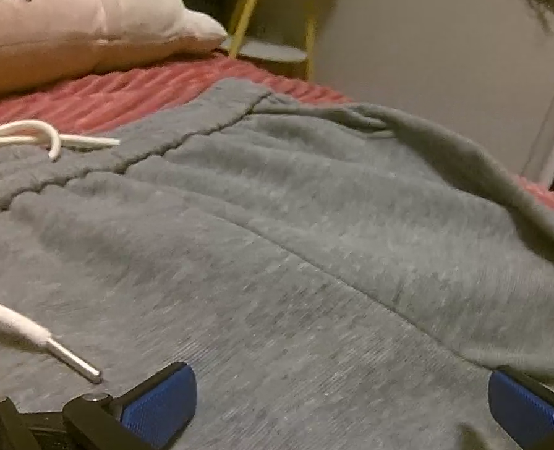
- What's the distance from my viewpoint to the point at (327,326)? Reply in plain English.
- From the viewpoint of this photo, the point at (327,326) is 15.8 cm away.
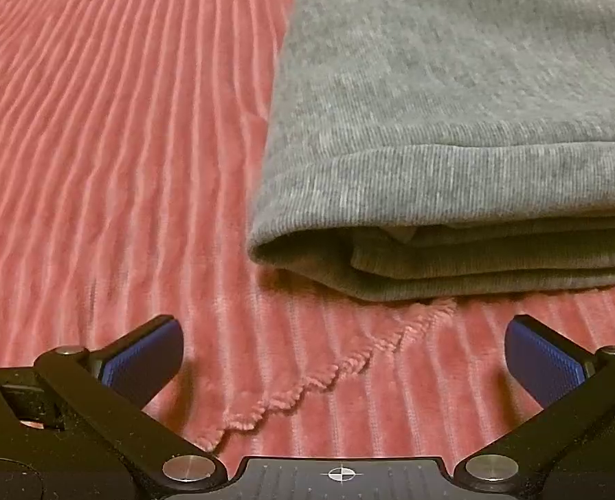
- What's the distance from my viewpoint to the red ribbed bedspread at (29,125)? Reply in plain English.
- From the viewpoint of this photo, the red ribbed bedspread at (29,125) is 25.8 cm away.
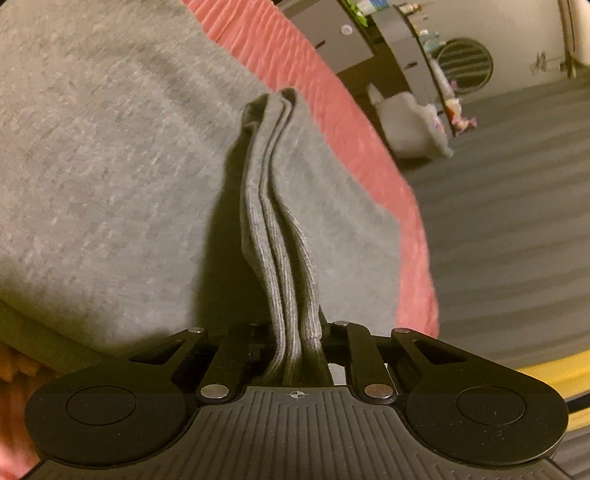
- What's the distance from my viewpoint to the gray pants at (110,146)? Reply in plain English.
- From the viewpoint of this photo, the gray pants at (110,146) is 10.8 cm away.
